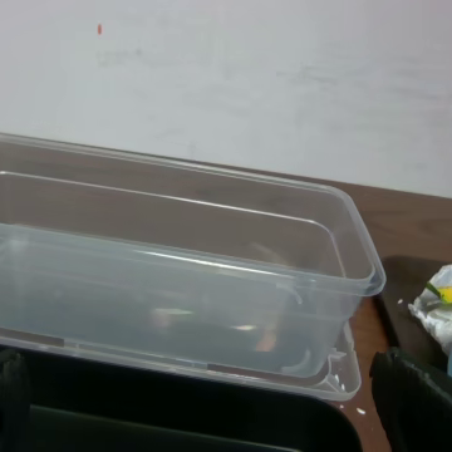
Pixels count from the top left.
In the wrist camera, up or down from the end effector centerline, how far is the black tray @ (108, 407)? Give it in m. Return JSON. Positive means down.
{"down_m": 0.145}
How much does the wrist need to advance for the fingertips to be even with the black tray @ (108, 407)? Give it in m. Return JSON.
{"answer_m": 0.111}
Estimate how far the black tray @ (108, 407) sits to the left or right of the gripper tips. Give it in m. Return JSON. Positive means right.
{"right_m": -0.057}
